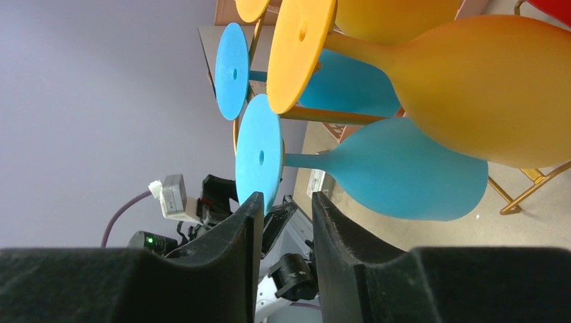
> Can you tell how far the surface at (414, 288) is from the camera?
approximately 3.4 centimeters
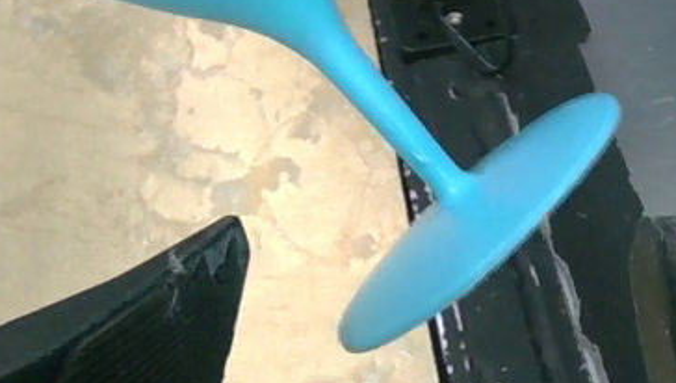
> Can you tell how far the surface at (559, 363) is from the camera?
approximately 34.8 centimeters
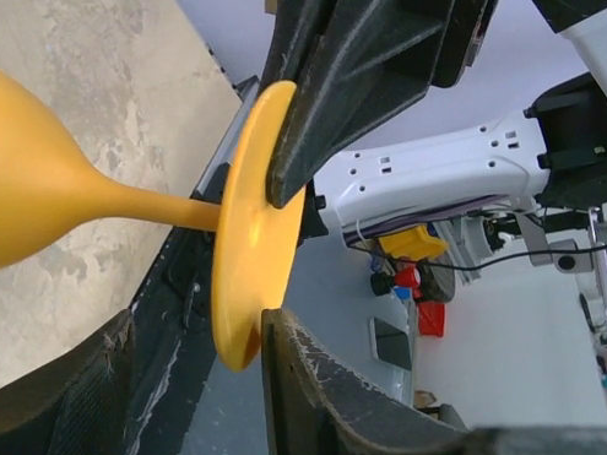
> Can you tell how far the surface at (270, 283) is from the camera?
approximately 15.2 centimeters
